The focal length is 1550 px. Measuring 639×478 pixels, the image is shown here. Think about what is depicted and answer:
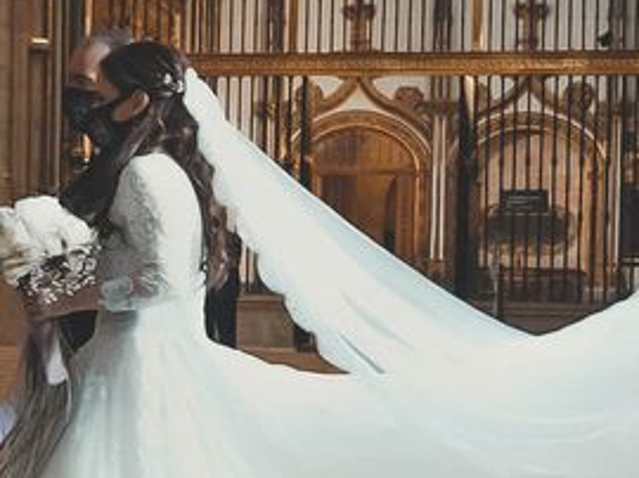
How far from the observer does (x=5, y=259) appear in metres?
2.70

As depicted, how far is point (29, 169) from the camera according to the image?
15.0 meters

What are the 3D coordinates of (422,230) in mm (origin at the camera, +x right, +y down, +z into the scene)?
(1332, -103, 20256)

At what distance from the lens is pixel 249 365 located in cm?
299

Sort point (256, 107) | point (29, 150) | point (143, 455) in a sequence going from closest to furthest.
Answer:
point (143, 455) → point (29, 150) → point (256, 107)

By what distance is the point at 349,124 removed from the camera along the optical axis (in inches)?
811

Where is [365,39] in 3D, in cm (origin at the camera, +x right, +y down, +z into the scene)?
(58, -252, 1978)

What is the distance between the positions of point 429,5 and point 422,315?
721 inches

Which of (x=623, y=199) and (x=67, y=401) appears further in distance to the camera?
(x=623, y=199)

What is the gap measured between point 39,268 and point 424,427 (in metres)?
0.80

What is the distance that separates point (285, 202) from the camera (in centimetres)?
301

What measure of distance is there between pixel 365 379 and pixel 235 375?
26 cm

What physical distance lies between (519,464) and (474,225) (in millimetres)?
16843

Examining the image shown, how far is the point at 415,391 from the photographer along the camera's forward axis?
301 centimetres

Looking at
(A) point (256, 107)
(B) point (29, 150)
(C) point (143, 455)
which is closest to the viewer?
(C) point (143, 455)

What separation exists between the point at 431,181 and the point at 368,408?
17.4 meters

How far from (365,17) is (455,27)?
2130 mm

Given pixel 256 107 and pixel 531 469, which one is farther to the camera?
pixel 256 107

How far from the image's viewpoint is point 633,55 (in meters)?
13.1

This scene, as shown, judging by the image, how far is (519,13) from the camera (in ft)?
50.7

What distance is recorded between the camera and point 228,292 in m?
5.55

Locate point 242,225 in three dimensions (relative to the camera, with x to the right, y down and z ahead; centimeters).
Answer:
(-15, -2, 294)
